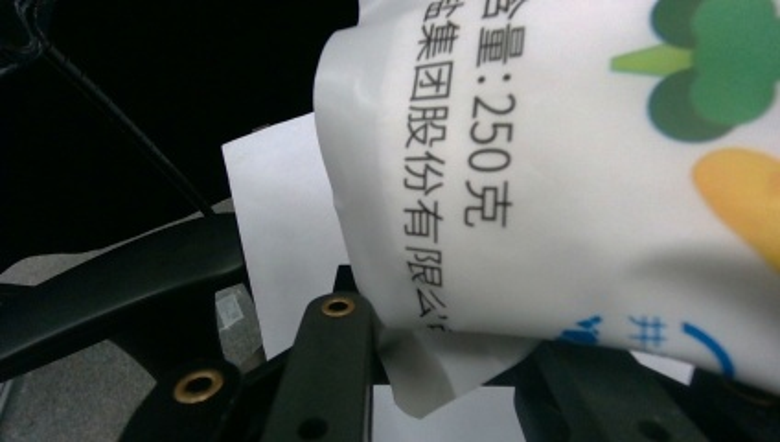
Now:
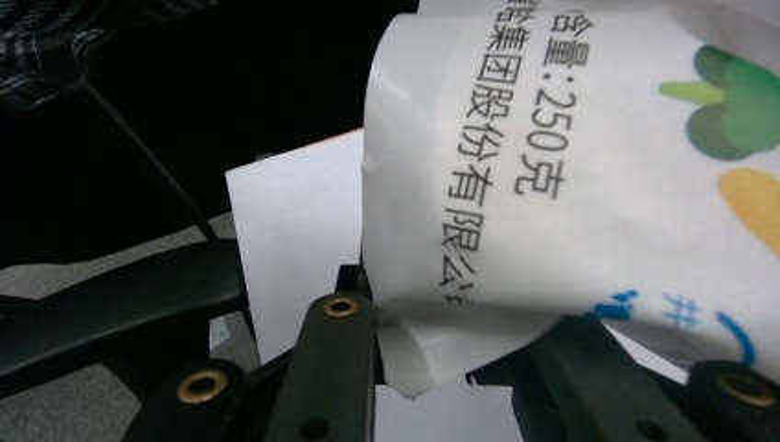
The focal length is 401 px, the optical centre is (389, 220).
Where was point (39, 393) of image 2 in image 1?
[65, 377]
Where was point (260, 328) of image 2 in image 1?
[259, 297]
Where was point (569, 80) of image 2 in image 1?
moved
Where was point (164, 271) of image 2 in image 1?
[164, 248]
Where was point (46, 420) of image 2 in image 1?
[74, 402]
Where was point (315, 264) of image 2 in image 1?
[314, 230]
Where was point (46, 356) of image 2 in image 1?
[53, 335]
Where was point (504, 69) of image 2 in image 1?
moved
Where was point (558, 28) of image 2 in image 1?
moved
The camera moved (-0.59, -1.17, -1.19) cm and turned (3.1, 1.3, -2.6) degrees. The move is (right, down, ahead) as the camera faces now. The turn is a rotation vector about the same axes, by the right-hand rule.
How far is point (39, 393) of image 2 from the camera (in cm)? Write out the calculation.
Same point in image 1: (65, 377)
Lens distortion: small
Corrected for the turn = (65, 377) rotated by (-3.1, -1.3, 2.6) degrees = (34, 390)
Disparity in x = 34 - 39 = -5 px, too small to triangulate
Depth: about 106.8 cm
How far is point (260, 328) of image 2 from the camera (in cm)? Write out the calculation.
Same point in image 1: (259, 297)
Lens distortion: small
Corrected for the turn = (259, 297) rotated by (-3.1, -1.3, 2.6) degrees = (243, 314)
Disparity in x = 243 - 260 = -17 px
Pixels from centre = 243 - 389 = -146 px
Depth = (focal length * move right - pixels from centre * move ahead) / disparity = (401 * (-0.59) - (-146) * (-1.19)) / (-17) = (-236.59 - 173.74) / (-17) = -410.33 / (-17) = 24.1 cm
